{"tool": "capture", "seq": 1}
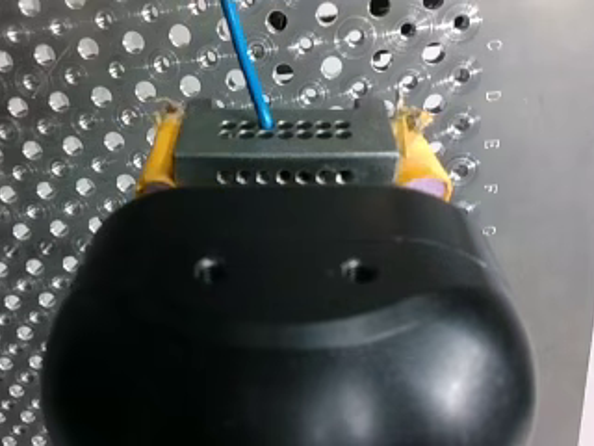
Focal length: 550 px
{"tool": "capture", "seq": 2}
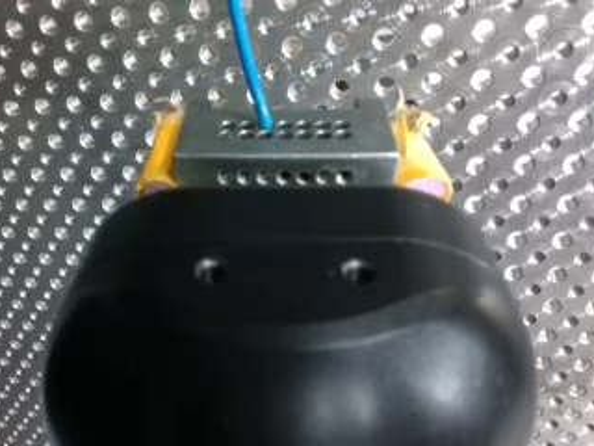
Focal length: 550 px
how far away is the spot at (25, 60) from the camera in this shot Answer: Measured from the camera, the spot at (25, 60) is 27.8cm away.
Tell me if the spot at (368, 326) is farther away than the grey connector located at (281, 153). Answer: No
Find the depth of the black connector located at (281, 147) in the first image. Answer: Looking through the camera, the black connector located at (281, 147) in the first image is about 10.3cm away.
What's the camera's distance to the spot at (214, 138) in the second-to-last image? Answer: Along the camera's viewing axis, the spot at (214, 138) in the second-to-last image is 10.5cm out.
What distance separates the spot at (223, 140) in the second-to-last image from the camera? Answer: The depth of the spot at (223, 140) in the second-to-last image is 10.5cm.
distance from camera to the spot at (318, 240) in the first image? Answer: In camera coordinates, the spot at (318, 240) in the first image has a depth of 7.6cm.
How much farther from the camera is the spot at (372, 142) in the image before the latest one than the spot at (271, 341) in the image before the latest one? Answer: Compared with the spot at (271, 341) in the image before the latest one, the spot at (372, 142) in the image before the latest one is farther from the lens by 4.4cm.
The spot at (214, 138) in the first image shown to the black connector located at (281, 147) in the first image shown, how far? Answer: The spot at (214, 138) in the first image shown and the black connector located at (281, 147) in the first image shown are 1.3cm apart.
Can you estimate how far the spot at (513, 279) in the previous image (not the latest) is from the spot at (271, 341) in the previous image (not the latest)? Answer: The straight-line distance between the spot at (271, 341) in the previous image (not the latest) and the spot at (513, 279) in the previous image (not the latest) is 22.4cm.
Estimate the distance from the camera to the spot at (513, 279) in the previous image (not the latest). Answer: Relative to the camera, the spot at (513, 279) in the previous image (not the latest) sits at a depth of 26.1cm.
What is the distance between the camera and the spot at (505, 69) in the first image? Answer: The distance between the camera and the spot at (505, 69) in the first image comes out to 22.8cm.
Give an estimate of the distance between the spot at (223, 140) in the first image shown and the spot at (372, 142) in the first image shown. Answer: Straight-line distance, the spot at (223, 140) in the first image shown to the spot at (372, 142) in the first image shown: 2.8cm.
